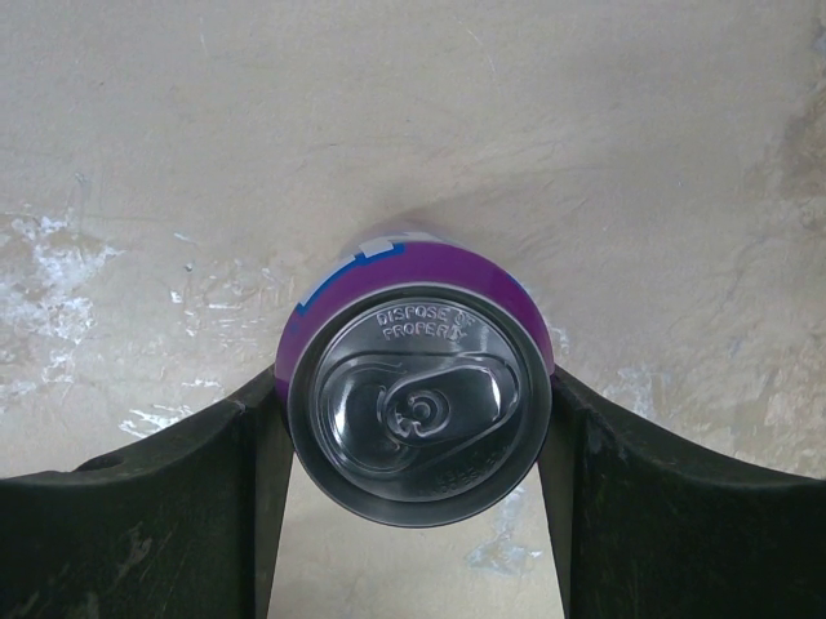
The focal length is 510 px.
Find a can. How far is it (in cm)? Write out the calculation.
Pixel: (414, 360)
Opposite edges: (322, 490), (511, 276)
Apparent size = sqrt((511 - 322)^2 + (490 - 276)^2) = 286 px
True size: about 6.5 cm
Distance = focal length * true size / apparent size = 510 * 6.5 / 286 = 11.6 cm
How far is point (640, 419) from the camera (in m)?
0.099
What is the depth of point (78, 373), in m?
0.215
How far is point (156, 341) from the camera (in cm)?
21.7
